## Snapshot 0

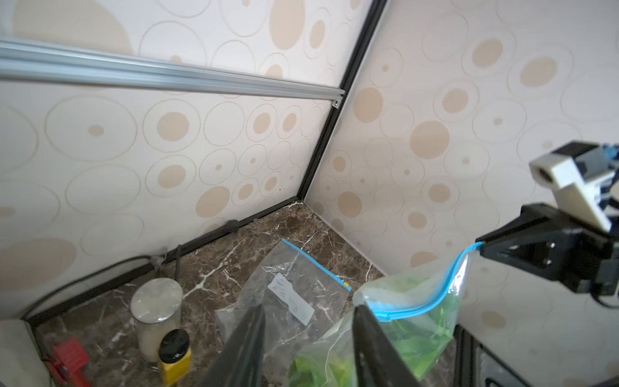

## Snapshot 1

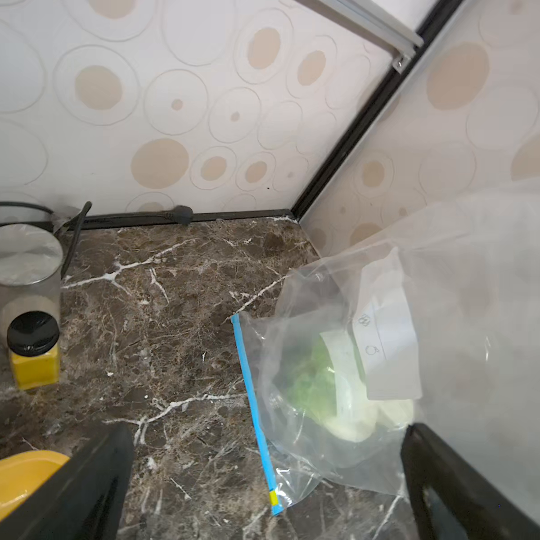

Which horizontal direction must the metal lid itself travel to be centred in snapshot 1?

right

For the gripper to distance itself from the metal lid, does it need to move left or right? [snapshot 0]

right

